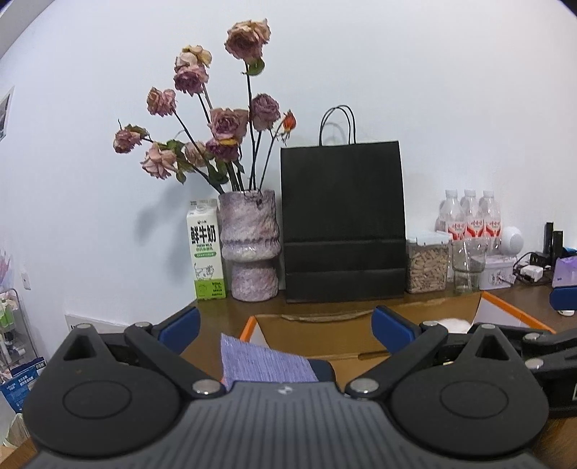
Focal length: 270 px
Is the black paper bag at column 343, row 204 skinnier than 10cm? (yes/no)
No
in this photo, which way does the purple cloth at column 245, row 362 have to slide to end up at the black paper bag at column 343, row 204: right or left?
right
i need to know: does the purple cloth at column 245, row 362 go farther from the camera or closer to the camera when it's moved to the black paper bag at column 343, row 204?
farther
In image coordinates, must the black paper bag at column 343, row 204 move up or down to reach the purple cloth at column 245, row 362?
down
